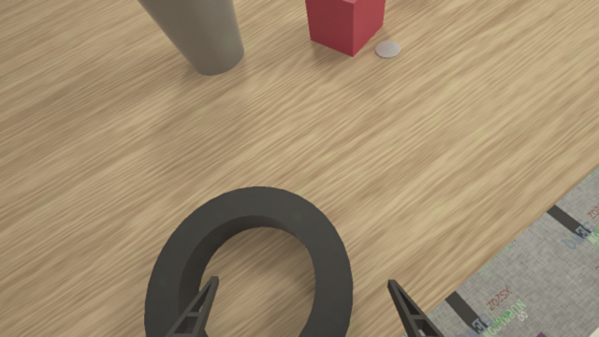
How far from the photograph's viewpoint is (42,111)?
11.23 inches

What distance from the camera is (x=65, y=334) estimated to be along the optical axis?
177 millimetres

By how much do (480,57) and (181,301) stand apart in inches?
11.02

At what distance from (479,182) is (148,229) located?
0.229 metres

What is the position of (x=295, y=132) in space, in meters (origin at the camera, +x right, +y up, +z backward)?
(-0.003, 0.029, -0.224)

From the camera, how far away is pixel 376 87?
0.233m

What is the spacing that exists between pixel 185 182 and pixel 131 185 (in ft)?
0.152

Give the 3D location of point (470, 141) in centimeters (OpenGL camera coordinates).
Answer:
(11.9, 1.9, -19.7)

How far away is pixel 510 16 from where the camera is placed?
24.8 cm

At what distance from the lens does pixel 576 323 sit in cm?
63.2

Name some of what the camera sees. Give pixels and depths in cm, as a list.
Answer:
- coin (387, 50): 24.8 cm
- block (344, 22): 23.0 cm
- cup (200, 32): 22.6 cm

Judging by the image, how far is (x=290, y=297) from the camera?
167 mm

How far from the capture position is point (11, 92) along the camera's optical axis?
0.310m

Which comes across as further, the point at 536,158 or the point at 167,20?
the point at 167,20

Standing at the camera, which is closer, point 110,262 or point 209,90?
point 110,262

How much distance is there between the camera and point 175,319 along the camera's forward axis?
14.8 cm

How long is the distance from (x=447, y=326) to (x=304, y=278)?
0.679 m

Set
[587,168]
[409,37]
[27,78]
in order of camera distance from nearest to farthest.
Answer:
[587,168] → [409,37] → [27,78]
